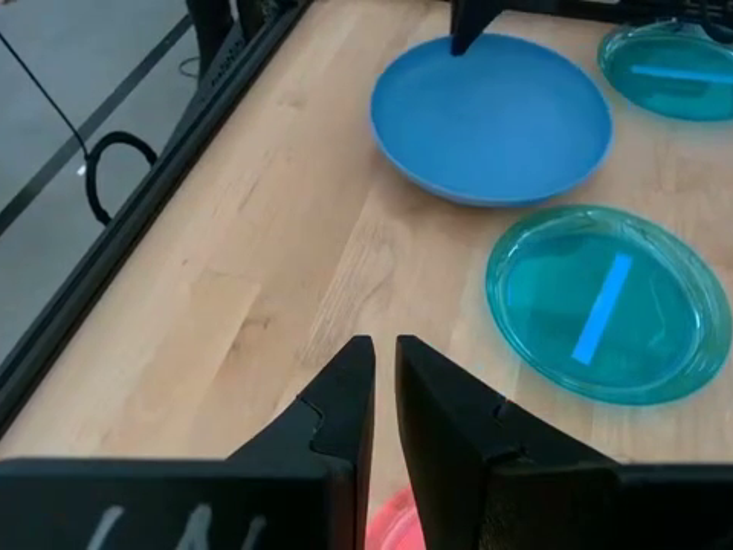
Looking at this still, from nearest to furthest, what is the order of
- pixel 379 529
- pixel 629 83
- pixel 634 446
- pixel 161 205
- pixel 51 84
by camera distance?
pixel 379 529
pixel 634 446
pixel 161 205
pixel 629 83
pixel 51 84

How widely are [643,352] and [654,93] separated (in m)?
0.277

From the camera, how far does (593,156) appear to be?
16.25 inches

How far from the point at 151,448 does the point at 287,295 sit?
0.134 m

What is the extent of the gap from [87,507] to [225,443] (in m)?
0.288

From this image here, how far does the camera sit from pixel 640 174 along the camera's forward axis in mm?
421

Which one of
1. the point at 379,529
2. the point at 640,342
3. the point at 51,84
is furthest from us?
the point at 51,84

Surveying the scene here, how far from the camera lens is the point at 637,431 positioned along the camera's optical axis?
30.3 cm

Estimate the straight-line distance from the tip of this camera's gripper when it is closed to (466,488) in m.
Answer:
0.045

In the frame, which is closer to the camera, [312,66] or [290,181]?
[290,181]

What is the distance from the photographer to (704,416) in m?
0.308

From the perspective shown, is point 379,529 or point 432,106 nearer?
point 379,529

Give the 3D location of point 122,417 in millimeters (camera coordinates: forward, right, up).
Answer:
(308, -157, -92)

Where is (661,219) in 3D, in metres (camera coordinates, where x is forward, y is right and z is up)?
(0.395, 0.228, 0.043)

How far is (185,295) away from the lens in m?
0.359

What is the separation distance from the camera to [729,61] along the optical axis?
19.55 inches

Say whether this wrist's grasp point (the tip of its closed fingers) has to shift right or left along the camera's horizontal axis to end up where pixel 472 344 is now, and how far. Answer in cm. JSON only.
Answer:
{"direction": "right", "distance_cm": 6.7}

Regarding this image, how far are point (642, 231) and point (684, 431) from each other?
5.88 inches

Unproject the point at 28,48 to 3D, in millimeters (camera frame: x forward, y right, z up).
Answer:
(2078, -1486, 997)

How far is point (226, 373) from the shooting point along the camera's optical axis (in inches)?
12.80

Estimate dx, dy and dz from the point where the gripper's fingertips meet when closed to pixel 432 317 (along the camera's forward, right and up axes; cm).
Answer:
(23.8, 4.2, -0.9)

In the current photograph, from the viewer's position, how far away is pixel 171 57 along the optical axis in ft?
6.586

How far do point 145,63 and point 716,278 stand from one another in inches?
85.85

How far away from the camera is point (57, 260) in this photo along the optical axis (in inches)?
56.43

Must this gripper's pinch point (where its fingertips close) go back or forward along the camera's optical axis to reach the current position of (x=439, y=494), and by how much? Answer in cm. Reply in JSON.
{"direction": "back", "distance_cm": 3.1}

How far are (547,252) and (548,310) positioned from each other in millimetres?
50
